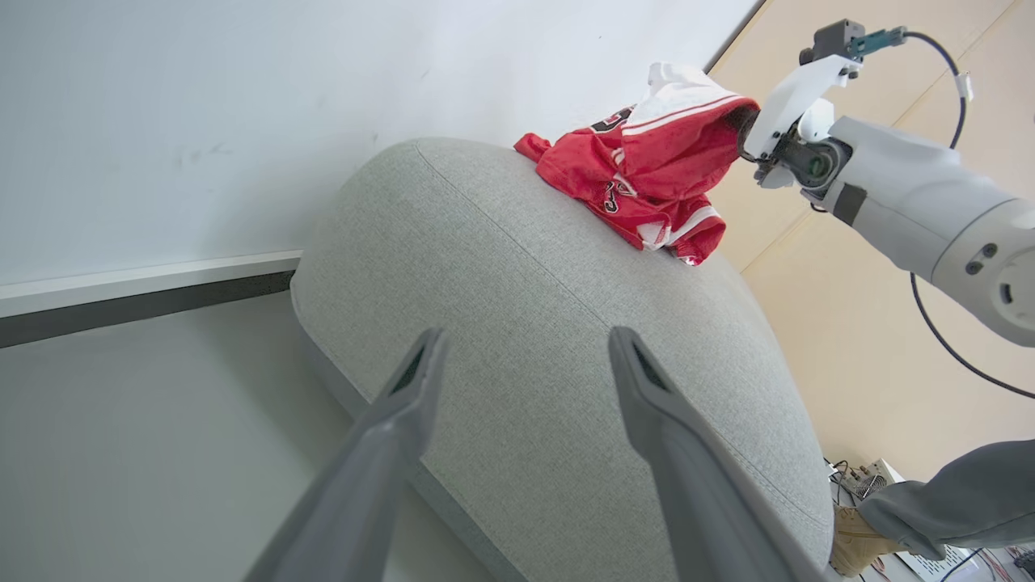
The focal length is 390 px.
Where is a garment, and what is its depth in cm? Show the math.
Location: (637, 164)
Edges: (602, 219), (687, 67)
Span in pixels = √((687 − 602)² + (219 − 67)²) = 174 px
Actual span ≈ 16.9 cm
Distance = focal length × actual span ÷ span in pixels = 390 × 16.9 ÷ 174 = 37.9 cm
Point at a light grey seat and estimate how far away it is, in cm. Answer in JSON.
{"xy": [454, 247], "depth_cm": 33.5}
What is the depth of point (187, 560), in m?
0.31
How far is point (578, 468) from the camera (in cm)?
31.2
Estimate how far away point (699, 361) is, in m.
0.33
